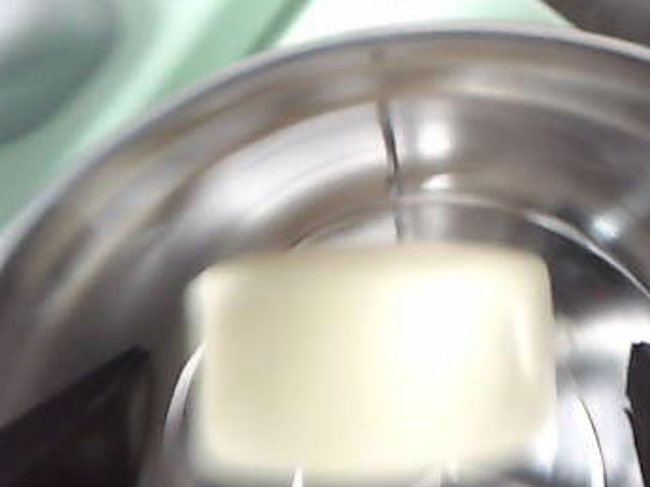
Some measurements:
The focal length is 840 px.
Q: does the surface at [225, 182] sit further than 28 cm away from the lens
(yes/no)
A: No.
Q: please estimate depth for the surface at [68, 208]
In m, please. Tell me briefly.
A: The surface at [68, 208] has a depth from the camera of 0.114 m.
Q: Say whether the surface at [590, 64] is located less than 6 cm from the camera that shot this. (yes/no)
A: No.
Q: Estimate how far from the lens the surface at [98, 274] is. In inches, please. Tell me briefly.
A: Measured from the camera, the surface at [98, 274] is 5.1 in away.
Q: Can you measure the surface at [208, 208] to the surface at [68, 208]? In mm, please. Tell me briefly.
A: The 3D distance between the surface at [208, 208] and the surface at [68, 208] comes to 23 mm.
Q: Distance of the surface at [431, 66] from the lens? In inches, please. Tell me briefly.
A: The distance from the camera to the surface at [431, 66] is 4.4 in.
